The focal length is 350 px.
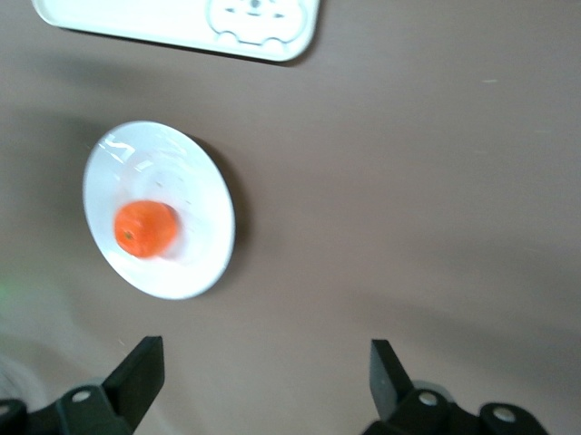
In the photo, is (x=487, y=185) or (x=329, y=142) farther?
(x=329, y=142)

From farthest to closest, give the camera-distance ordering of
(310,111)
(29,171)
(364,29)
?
(29,171), (310,111), (364,29)

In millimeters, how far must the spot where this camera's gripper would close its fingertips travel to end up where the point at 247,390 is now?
382

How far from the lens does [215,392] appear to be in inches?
20.31

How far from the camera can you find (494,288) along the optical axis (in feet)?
1.17

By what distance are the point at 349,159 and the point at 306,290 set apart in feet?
0.55

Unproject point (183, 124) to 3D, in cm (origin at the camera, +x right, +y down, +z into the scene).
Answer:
(-13.5, -11.7, 43.3)

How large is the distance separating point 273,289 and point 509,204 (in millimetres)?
276

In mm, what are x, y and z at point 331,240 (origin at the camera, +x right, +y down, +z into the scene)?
(44, 25, 402)

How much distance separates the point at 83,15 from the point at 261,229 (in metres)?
0.35

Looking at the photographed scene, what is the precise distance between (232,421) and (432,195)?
431 mm

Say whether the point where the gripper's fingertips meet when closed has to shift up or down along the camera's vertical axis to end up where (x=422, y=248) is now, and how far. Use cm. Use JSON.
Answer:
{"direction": "up", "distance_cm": 2.8}

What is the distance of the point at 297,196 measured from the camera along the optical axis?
404 millimetres

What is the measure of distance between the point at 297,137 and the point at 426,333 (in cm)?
26.1

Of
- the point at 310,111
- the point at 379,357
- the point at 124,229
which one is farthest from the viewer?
the point at 124,229

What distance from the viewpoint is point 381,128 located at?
1.171 feet

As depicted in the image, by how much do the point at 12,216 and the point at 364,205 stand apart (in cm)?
58.0

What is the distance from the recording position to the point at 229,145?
419mm

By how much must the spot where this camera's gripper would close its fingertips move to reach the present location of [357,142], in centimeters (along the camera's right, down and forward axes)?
(7.8, -14.0, 20.4)

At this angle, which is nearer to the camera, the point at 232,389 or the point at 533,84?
the point at 533,84

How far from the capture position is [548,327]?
0.35m

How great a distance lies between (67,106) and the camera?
1.601 feet

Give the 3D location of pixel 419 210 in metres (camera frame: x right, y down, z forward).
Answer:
(0.131, -0.009, 0.363)

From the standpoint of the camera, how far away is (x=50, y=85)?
0.49 m

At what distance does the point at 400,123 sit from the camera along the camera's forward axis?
35.0 centimetres

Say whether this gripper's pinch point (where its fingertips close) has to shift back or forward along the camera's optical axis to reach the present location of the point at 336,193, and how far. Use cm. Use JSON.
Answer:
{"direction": "forward", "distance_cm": 22.4}

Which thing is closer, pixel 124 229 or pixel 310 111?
pixel 310 111
